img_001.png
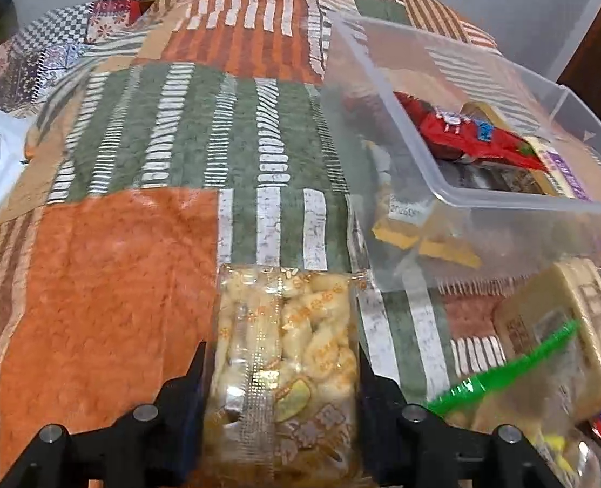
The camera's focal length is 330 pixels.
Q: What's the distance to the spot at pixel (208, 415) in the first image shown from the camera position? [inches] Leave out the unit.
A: 3.2
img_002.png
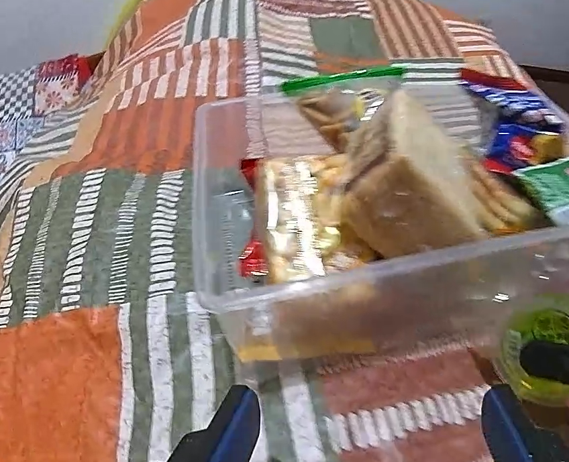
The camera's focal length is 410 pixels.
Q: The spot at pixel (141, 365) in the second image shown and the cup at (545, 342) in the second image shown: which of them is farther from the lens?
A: spot at pixel (141, 365) in the second image shown
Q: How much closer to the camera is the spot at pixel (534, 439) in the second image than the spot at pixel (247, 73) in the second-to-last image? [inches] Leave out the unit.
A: 6.6
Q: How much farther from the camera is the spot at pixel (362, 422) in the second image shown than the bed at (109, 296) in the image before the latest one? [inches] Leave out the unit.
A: 1.5
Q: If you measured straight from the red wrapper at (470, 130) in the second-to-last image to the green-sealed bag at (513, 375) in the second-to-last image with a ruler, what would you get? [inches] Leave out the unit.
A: 4.3
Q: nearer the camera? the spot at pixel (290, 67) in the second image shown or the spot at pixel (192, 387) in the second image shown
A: spot at pixel (192, 387) in the second image shown
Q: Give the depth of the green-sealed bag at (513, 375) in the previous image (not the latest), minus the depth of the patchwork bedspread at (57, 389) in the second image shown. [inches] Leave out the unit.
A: -3.8
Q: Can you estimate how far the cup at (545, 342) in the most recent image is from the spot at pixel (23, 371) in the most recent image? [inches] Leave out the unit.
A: 11.5
